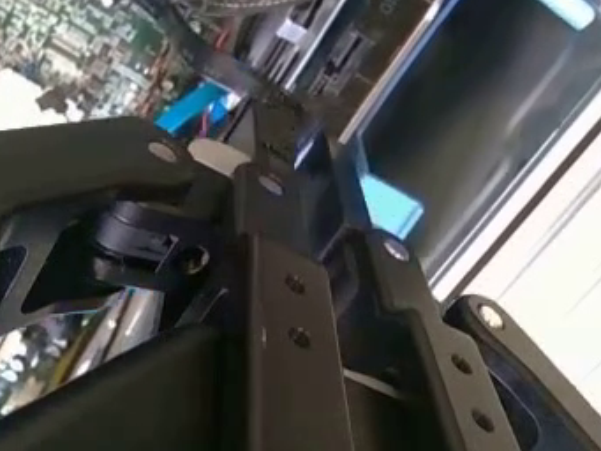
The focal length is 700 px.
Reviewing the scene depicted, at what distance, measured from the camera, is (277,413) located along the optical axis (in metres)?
0.072

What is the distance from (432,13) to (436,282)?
0.257ft

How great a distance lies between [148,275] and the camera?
108 millimetres

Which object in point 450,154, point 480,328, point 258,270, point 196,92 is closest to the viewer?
point 258,270

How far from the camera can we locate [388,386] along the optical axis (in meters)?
0.097

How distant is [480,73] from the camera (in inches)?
10.67

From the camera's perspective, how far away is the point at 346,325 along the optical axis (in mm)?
114

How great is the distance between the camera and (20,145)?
9.2 centimetres

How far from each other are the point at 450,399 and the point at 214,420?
2.9cm

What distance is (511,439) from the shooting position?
3.37 inches

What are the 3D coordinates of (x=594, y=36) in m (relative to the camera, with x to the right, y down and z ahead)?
(0.085, -0.055, 0.203)

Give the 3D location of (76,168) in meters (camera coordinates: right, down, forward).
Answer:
(-0.031, -0.008, 0.094)

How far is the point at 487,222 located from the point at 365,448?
130mm

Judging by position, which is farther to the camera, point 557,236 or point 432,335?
point 557,236

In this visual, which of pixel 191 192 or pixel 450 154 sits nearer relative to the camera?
pixel 191 192

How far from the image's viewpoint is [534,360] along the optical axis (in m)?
0.113

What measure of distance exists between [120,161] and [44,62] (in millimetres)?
251

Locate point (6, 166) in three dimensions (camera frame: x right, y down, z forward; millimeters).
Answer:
(-38, -8, 87)

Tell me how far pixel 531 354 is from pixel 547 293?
0.314 m

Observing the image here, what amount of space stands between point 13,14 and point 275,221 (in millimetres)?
260

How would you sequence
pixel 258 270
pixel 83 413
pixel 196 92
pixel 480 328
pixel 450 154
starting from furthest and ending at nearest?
pixel 450 154
pixel 196 92
pixel 480 328
pixel 258 270
pixel 83 413

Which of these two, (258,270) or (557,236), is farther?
(557,236)

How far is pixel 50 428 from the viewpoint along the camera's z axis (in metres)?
0.066
